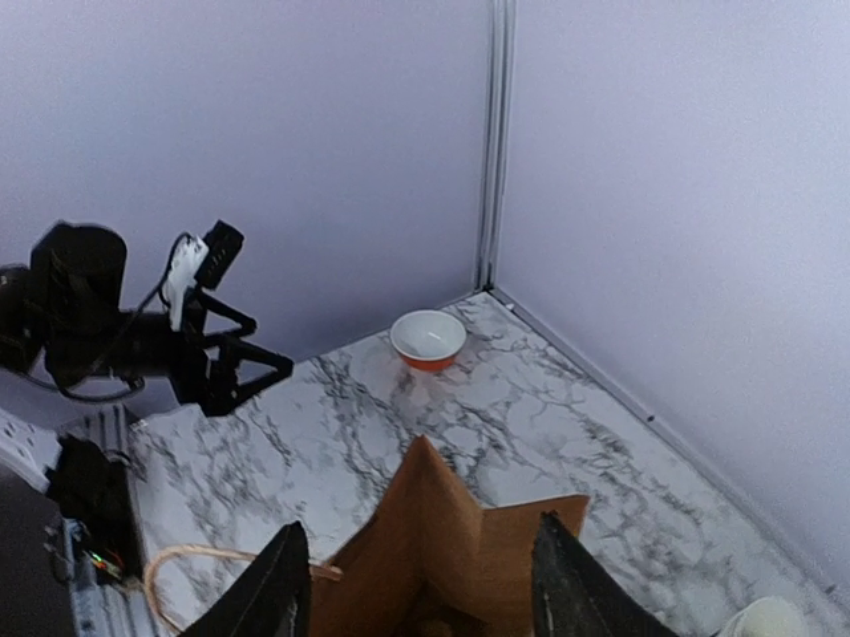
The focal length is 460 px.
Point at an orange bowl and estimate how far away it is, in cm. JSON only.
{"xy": [426, 337], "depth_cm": 75.7}
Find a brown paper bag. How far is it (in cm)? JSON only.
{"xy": [438, 563], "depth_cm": 32.5}
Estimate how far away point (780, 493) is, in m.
0.455
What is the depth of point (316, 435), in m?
0.629
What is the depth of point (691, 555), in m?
0.452
